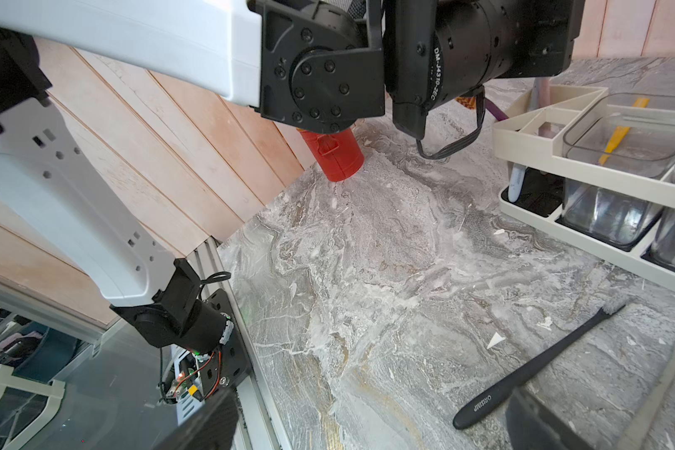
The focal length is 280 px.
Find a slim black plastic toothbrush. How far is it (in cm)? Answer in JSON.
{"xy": [536, 366], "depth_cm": 24.9}
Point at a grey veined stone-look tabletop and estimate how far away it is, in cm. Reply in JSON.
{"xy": [380, 269], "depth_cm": 40.1}
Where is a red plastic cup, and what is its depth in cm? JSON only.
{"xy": [336, 157], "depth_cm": 55.6}
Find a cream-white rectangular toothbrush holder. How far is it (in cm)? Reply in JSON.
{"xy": [524, 145], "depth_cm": 27.6}
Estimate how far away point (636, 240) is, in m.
0.26
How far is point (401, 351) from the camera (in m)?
0.32
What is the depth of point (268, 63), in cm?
16.5
